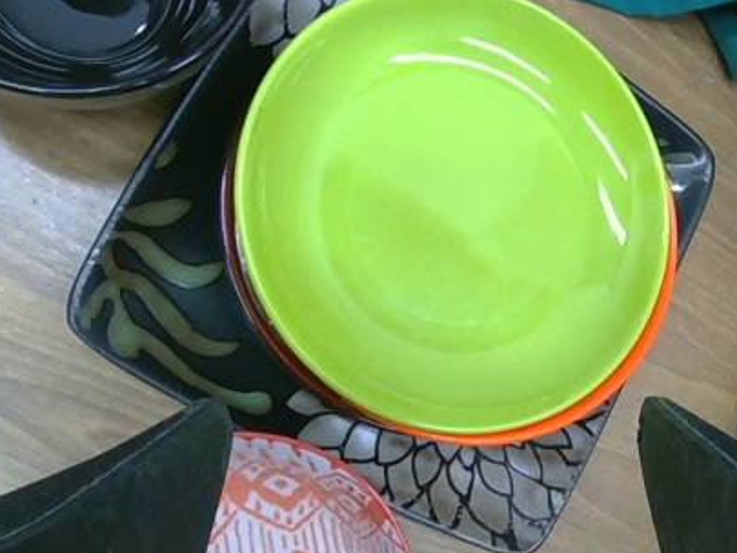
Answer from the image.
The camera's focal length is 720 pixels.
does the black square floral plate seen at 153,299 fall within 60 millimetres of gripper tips no
